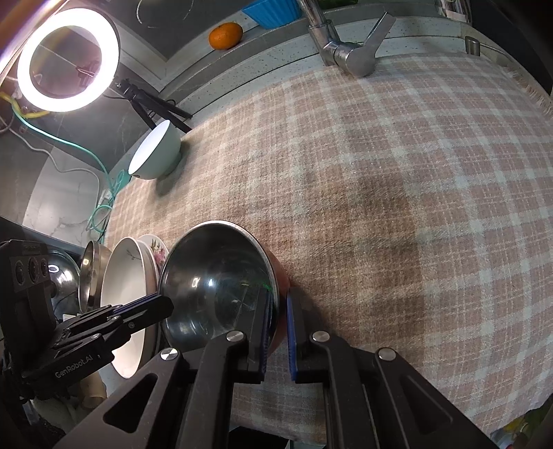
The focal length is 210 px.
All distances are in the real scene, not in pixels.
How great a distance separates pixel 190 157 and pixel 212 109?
185mm

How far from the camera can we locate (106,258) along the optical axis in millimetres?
281

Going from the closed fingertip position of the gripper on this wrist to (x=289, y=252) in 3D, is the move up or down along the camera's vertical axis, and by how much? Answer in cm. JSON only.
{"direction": "up", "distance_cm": 2.6}

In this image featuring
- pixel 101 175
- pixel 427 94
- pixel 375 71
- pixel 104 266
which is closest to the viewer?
pixel 427 94

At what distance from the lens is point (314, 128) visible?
7.79 inches

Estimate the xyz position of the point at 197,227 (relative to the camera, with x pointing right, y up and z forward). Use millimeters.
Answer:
(-60, 10, 151)

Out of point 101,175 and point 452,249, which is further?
point 101,175

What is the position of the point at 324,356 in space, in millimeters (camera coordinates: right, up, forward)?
(18, -44, 70)

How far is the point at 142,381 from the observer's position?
0.159 feet

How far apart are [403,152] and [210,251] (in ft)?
0.606

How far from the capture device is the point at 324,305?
0.151 m

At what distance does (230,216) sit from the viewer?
21.4 cm

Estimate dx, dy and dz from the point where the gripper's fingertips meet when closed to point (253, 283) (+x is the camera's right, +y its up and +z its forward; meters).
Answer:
(-0.019, 0.004, 0.029)

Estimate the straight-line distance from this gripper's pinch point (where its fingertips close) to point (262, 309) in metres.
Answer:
0.031

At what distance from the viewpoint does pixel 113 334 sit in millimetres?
98

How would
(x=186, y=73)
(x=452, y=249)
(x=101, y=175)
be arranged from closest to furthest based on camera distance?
(x=452, y=249) < (x=186, y=73) < (x=101, y=175)

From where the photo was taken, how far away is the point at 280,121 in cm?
22.5

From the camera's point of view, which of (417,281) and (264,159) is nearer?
(417,281)

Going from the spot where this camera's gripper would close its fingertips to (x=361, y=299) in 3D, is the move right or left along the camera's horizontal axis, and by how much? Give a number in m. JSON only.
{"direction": "right", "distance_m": 0.058}

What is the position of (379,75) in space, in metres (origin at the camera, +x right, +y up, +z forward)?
(0.124, 0.202, 0.180)

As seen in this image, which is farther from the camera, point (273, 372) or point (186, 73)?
point (186, 73)

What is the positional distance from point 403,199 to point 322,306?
10.3 cm

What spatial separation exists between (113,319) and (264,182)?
0.182m

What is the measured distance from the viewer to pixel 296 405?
0.447ft

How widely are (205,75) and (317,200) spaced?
40.9cm

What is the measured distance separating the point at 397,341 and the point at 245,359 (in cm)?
11.0

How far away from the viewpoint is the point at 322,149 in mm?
186
